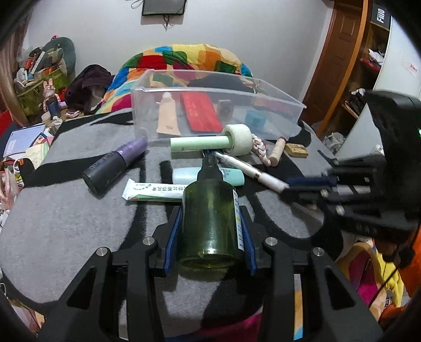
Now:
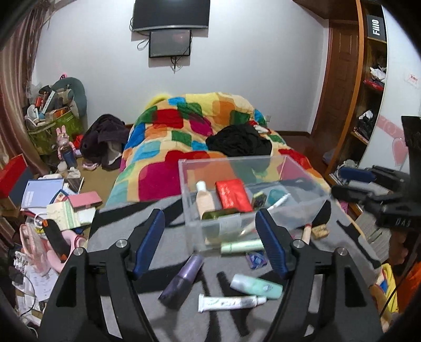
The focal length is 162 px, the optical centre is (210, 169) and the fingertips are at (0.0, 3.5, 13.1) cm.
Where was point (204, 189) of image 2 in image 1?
[169, 97]
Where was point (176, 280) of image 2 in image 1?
[108, 155]
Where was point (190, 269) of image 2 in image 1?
[129, 148]
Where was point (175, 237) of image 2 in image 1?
[128, 131]
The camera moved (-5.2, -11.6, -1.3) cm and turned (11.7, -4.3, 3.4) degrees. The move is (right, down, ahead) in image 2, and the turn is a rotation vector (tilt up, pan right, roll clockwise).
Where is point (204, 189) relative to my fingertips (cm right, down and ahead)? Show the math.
Same point in image 1: (169, 97)
Lens distortion: too large to triangulate
Depth ≈ 32.9 cm
Right of the camera = (x - centre x) · depth / focal length = (204 - 210) · 32.9 / 162 = -1.2 cm
Down from the camera = (y - centre y) · depth / focal length = (189 - 169) · 32.9 / 162 = 4.1 cm
Offset = (right, down, depth) - fingertips = (-1.2, 4.1, 32.9) - (0.0, 3.5, 13.1) = (-1.2, 0.6, 19.8) cm
Would closing now pinch that exact spot? no
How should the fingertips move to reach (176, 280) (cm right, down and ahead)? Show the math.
Same point in image 1: (108, 155)
Lens distortion: too large to triangulate
Depth ≈ 16.3 cm
Right of the camera ≈ -4.2 cm
Down from the camera ≈ 13.7 cm
Offset = (right, down, depth) - fingertips = (-4.2, 13.7, 16.3) - (0.0, 3.5, 13.1) = (-4.2, 10.2, 3.2) cm
Would closing now pinch that exact spot? no
